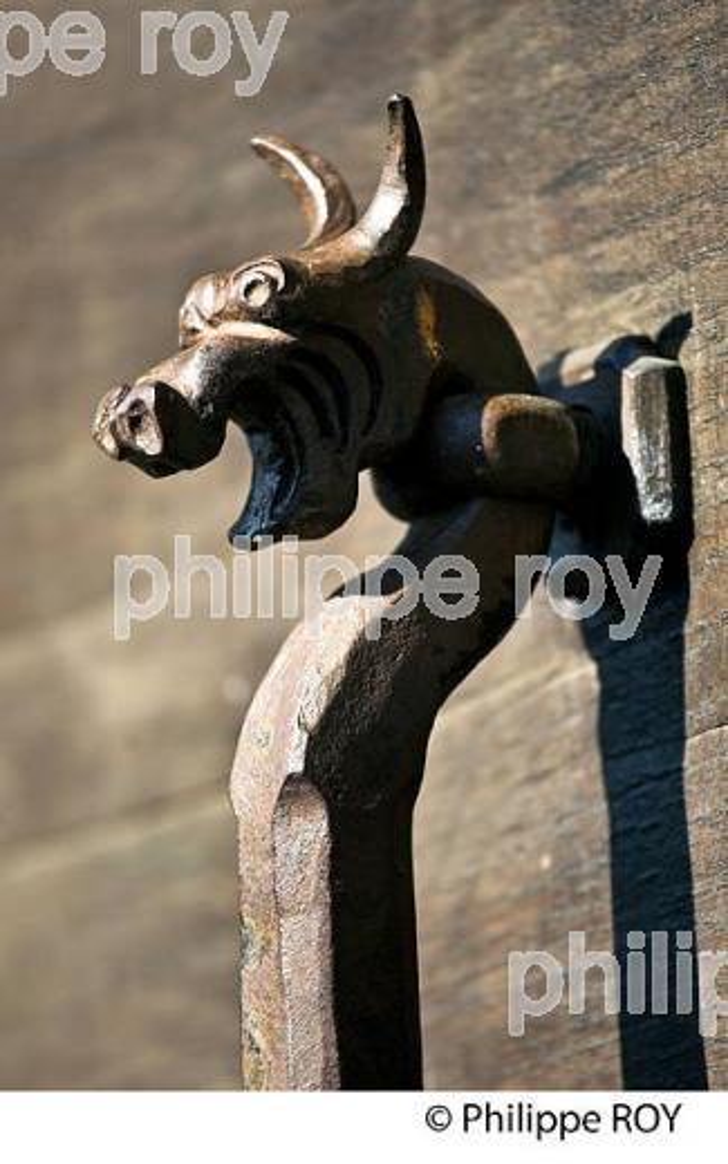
Q1. Tell me how far it is between the wrought iron door handle at pixel <343, 681> and the animal head sculpture at pixel <319, 352>.
A1. approx. 44 mm

